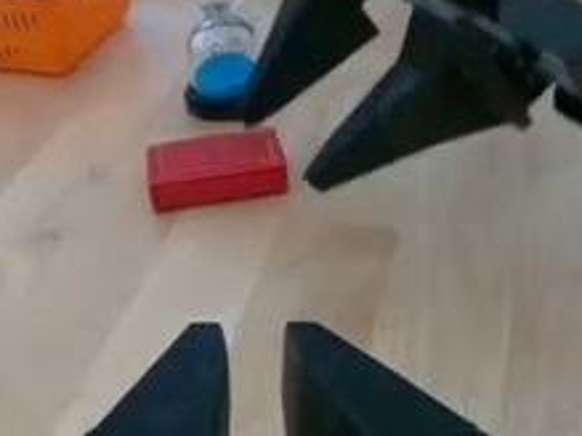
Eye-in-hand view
How much extra depth does point column 30, row 57 have over point column 163, row 291? Give it in centimetres. Use a full sentence.
Answer:
How much farther point column 30, row 57 is than point column 163, row 291 from the camera: 15.3 centimeters.
Would point column 269, row 410 be farther from the viewpoint than point column 136, row 179?
Answer:
Nope
Quick one: depth of point column 192, row 245? Give it in centimetres. Use a full sentence.
Answer:
From the lens, point column 192, row 245 is about 36.1 centimeters away.
I want the depth gap: how far behind point column 267, row 405 is point column 174, row 253? Give it in centimetres. Use a full sentence.
Answer:
Taking point column 267, row 405 as the reference, point column 174, row 253 is farther away by 6.8 centimeters.
how far is point column 174, row 253 from point column 269, row 410 in real life
Give it in centimetres. Use a full sentence.
Answer:
The actual distance between point column 269, row 410 and point column 174, row 253 is close to 9.5 centimeters.
How far apart are point column 30, row 57 and point column 163, row 291 in real space, point to point? Give it in centimetres. Use a full sentence.
Answer:
In the real scene, point column 30, row 57 and point column 163, row 291 are separated by 22.2 centimeters, point to point.
Please compute the straight-line distance between point column 136, row 179 and point column 192, row 245. Give it in centimetres. Use a full sentence.
Answer:
The straight-line distance between point column 136, row 179 and point column 192, row 245 is 6.1 centimeters.
